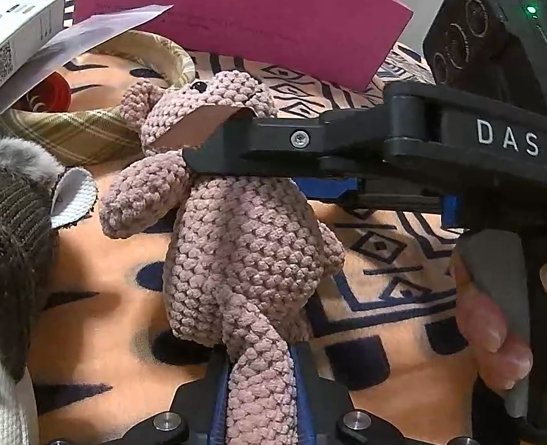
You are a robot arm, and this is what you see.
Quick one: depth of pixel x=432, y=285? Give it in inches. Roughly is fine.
About 8 inches
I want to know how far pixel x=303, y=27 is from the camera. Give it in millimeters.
About 289 millimeters
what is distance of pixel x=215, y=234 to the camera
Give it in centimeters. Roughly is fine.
About 10 centimeters
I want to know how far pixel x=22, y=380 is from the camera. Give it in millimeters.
About 72 millimeters
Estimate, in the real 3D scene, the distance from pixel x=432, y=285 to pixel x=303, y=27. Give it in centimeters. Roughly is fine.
About 24 centimeters
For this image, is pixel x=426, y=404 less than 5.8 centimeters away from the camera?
No
